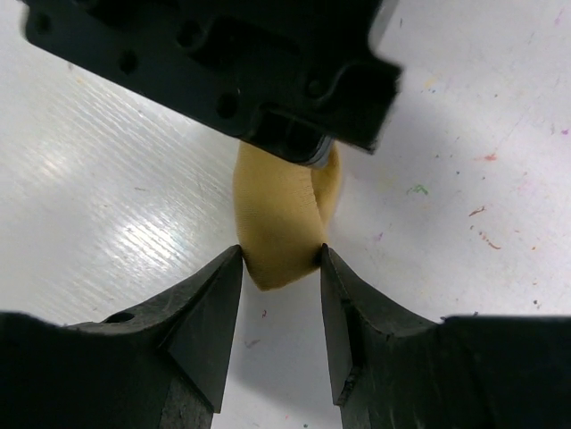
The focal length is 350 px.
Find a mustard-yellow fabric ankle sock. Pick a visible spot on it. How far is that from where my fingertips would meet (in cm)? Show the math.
Where the fingertips would meet: at (280, 256), depth ≈ 14.9 cm
Mustard-yellow fabric ankle sock: at (284, 200), depth ≈ 14.1 cm
Ahead = object depth - fingertip depth = 14.1 - 14.9 = -0.8 cm
Right of the fingertips ≈ 0.2 cm
Down from the fingertips ≈ -2.3 cm
Distance = sqrt(ahead^2 + right^2 + down^2) = sqrt((-0.8)^2 + 0.2^2 + (-2.3)^2) = 2.4 cm
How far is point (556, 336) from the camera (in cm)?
3.2
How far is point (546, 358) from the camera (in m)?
0.031
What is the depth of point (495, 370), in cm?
3.0
